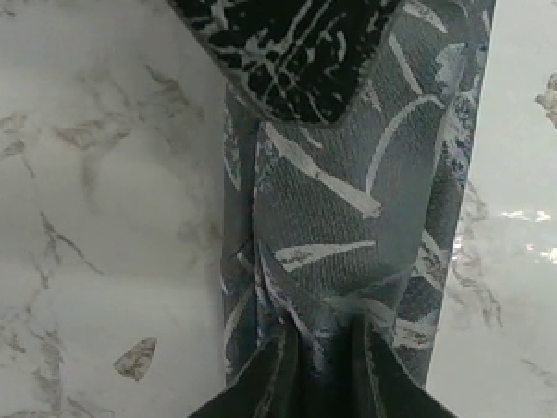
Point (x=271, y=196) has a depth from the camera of 13.6 cm.
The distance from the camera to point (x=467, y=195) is 15.1 cm.
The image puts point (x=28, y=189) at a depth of 15.1 cm.
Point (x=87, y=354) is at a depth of 15.8 cm.
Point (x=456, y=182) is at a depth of 14.7 cm.
